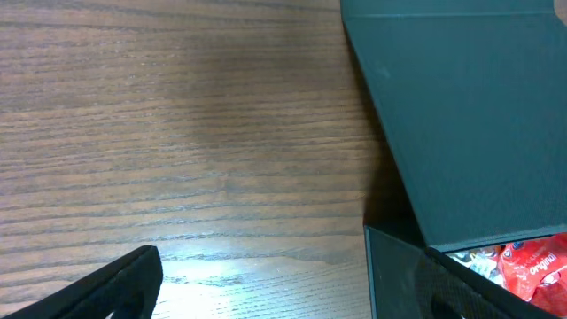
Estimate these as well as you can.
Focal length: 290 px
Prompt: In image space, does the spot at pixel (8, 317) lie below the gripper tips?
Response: Yes.

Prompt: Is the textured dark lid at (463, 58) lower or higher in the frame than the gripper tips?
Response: Higher.

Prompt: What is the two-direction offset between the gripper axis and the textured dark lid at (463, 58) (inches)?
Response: Right 5.4in / up 1.8in.

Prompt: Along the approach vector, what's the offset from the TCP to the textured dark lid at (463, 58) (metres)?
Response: 0.162m.

